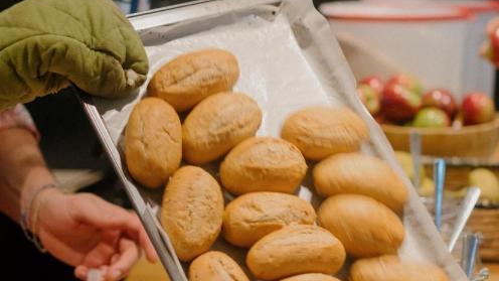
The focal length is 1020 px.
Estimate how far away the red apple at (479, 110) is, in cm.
274.4
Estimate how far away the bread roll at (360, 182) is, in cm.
110.3
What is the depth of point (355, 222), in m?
1.061
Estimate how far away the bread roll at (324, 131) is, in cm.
112.4
